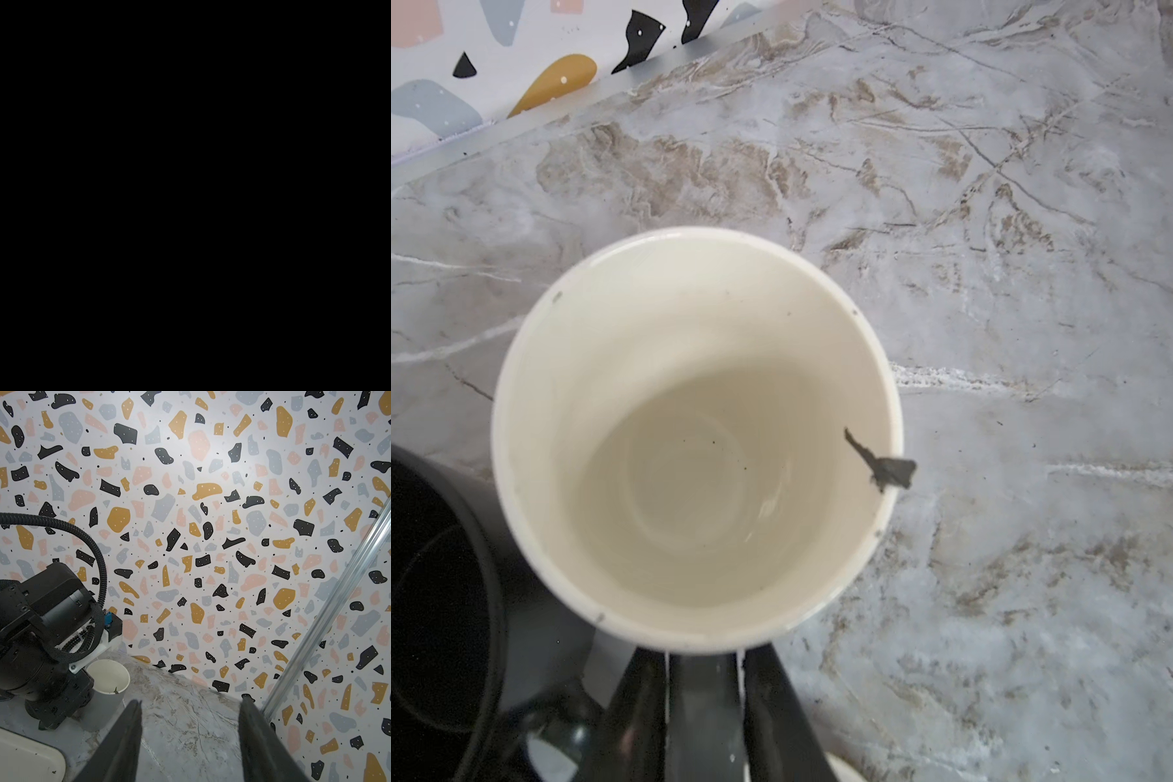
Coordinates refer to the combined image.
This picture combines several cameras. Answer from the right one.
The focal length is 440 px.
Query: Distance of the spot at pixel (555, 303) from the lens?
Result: about 8.5 cm
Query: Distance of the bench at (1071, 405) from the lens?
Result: about 22.9 cm
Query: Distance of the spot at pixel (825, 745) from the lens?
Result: about 15.8 cm
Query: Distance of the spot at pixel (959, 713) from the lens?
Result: about 17.3 cm
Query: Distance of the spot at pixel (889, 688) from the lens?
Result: about 17.0 cm
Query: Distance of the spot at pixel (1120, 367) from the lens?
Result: about 24.2 cm
